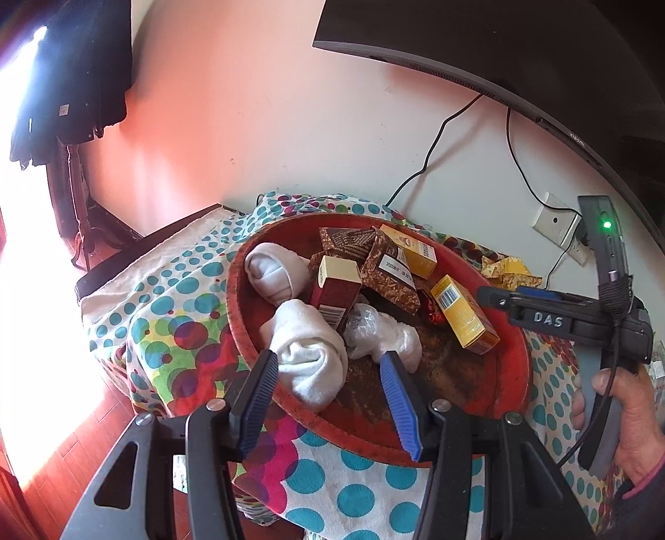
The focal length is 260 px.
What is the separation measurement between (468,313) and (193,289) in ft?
0.89

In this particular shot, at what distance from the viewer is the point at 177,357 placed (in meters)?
0.17

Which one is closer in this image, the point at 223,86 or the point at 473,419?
the point at 473,419

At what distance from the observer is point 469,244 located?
1.390ft

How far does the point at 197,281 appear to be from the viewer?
231 mm

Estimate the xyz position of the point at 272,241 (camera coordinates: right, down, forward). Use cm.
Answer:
(-6.1, -5.0, 27.2)

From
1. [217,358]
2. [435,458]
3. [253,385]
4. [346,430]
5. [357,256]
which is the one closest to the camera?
[435,458]

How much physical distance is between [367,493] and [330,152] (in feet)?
1.86

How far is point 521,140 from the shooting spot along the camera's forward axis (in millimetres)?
315

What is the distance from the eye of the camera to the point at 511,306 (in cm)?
14.6

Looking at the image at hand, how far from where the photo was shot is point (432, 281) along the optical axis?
1.108 feet

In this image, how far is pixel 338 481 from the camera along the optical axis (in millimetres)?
127

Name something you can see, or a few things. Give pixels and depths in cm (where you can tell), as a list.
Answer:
- polka-dot cloth (175,299): 20.7 cm
- dark monitor (499,50)
- dark red box (333,291): 19.1 cm
- round red tray (513,366): 21.5 cm

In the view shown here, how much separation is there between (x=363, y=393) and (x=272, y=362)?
0.10 m

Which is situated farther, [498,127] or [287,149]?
[287,149]

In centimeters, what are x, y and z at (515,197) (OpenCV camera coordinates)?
(36.6, -17.4, 37.7)

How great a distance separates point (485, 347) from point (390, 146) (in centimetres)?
40.6

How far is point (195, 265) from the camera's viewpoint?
46.6 cm
